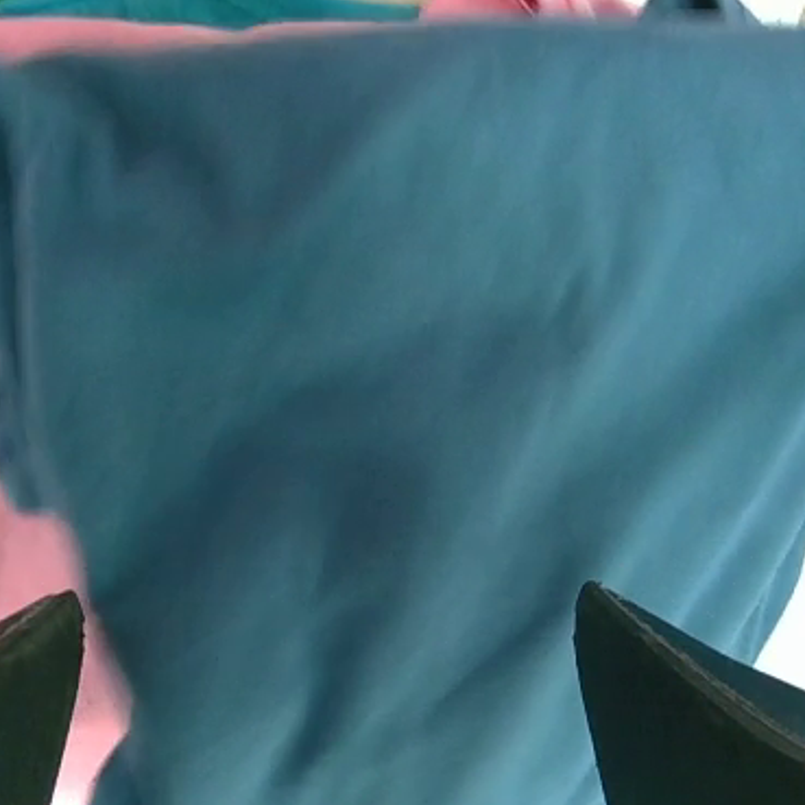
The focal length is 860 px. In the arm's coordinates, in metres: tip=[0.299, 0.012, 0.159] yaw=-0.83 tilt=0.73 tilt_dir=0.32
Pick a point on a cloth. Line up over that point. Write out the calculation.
Cloth: pixel (358, 378)
Spot straight below the gripper: (273, 558)
Error right in the picture ~ 0.018 m
Error up in the picture ~ 0.036 m
Picture right, in the arm's axes = (cos(yaw), sin(yaw)) = (cos(-0.83), sin(-0.83)) = (0.675, -0.738)
Picture up, in the arm's axes = (-sin(yaw), cos(yaw)) = (0.738, 0.675)
Move = error right * picture right + error up * picture up = 0.018 * (0.675, -0.738) + 0.036 * (0.738, 0.675) = (0.039, 0.011) m
Target = tip + move = (0.299, 0.012) + (0.039, 0.011) = (0.338, 0.023) m
Distance to move = sqrt(0.039**2 + 0.011**2) = 0.041 m
Lined up before the move (within 0.02 m)? 0.041 >= 0.02, so no
